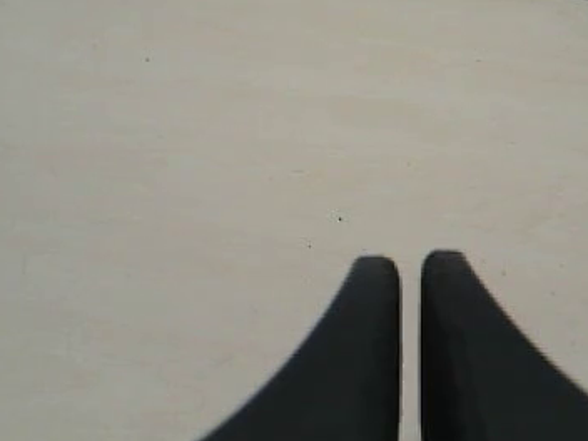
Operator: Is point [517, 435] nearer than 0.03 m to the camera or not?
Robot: No.
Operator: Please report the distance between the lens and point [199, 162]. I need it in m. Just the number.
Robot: 0.450
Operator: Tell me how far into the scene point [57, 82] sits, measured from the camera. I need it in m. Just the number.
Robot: 0.505
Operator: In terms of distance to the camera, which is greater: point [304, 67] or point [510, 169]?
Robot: point [304, 67]
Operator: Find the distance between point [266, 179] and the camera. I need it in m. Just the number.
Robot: 0.441
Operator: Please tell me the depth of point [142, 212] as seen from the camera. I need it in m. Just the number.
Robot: 0.414
